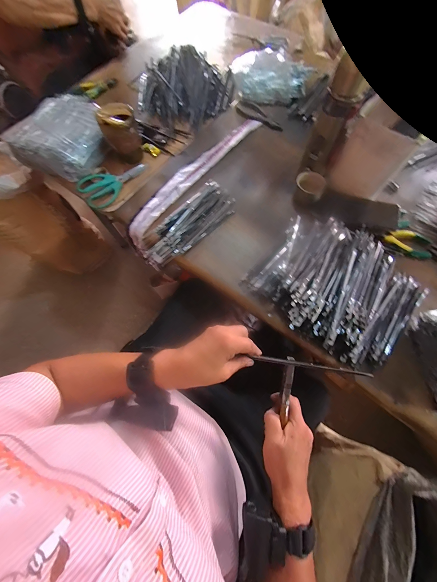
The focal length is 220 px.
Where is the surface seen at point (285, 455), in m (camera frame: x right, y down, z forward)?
(0.087, 0.213, 0.289)

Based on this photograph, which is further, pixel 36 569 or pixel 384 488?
pixel 384 488

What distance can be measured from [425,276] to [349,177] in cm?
26.9

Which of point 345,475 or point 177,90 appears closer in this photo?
point 345,475

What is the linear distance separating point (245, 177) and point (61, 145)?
0.444m

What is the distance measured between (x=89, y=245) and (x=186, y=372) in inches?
42.18

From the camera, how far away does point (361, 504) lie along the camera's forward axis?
0.445 m

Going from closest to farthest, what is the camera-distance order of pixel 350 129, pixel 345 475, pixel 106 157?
pixel 350 129, pixel 345 475, pixel 106 157

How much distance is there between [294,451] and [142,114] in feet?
2.947

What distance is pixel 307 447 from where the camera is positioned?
305 mm

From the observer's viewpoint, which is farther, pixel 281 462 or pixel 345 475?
pixel 345 475

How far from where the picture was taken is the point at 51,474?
184 millimetres

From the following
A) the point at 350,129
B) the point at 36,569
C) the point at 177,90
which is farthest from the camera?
the point at 177,90

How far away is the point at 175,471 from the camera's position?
0.895ft

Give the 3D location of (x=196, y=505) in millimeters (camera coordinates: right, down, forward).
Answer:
(-25, 245, 254)

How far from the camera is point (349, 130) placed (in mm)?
424

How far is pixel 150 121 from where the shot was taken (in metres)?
0.659

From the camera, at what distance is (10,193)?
741 millimetres

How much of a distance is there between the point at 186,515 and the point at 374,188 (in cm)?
64.2

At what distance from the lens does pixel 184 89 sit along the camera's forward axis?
2.136 feet

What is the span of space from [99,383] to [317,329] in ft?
1.147

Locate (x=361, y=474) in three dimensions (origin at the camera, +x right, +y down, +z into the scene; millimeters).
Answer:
(307, 394, 479)

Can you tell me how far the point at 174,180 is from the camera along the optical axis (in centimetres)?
56.3
